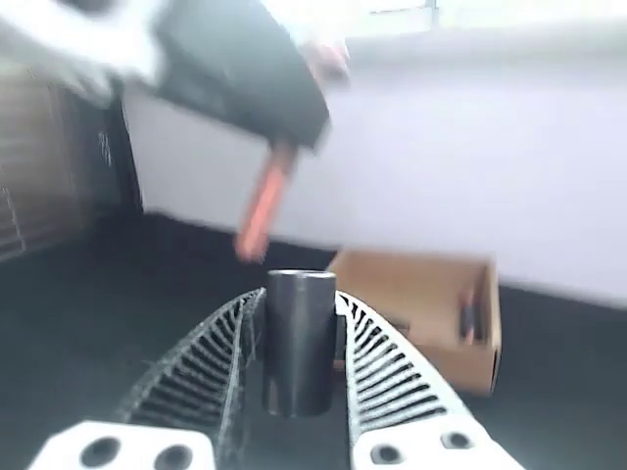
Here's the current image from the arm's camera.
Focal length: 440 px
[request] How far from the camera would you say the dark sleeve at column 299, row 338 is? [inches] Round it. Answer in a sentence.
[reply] From where the picture was taken, the dark sleeve at column 299, row 338 is about 5 inches away.
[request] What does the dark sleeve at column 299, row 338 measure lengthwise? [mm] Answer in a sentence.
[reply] The longest visible dimension of the dark sleeve at column 299, row 338 is 39 millimetres.
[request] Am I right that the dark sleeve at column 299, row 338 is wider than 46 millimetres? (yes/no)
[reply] No.
